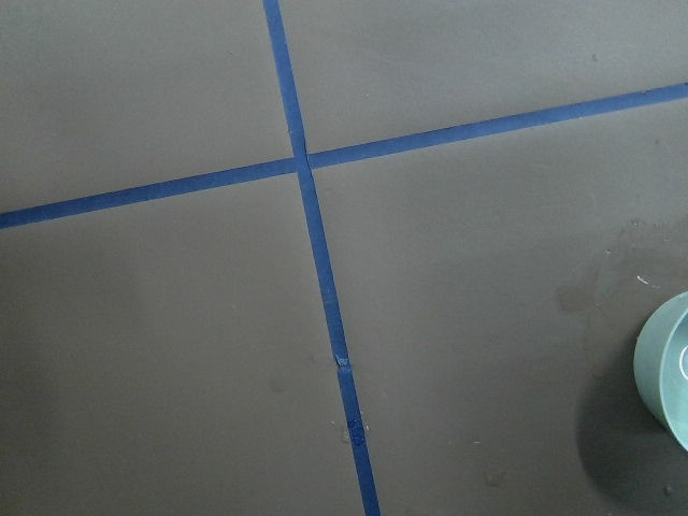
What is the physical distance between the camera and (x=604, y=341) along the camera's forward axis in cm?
33.3

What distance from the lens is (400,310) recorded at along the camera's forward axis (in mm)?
327

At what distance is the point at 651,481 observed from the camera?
13.19 inches

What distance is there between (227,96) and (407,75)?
118mm

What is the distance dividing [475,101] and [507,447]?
0.23 m

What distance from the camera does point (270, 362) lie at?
323 millimetres

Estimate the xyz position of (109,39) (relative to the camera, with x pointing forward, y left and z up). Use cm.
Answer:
(31.8, 15.0, 14.1)

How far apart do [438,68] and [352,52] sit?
0.188 ft

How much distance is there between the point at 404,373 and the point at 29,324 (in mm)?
241

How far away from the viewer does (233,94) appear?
32.1cm

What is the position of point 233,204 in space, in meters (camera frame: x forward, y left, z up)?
(0.322, 0.071, 0.036)

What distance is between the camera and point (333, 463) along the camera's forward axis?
1.068 ft

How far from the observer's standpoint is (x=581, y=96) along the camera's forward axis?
33.2 centimetres

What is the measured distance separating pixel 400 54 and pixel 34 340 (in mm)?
297

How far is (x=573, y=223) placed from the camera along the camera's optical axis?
0.33 meters

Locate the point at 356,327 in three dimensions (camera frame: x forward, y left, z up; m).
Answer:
(0.326, -0.008, -0.043)

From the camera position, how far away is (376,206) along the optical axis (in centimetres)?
32.6

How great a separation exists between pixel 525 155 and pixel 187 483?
1.004 ft
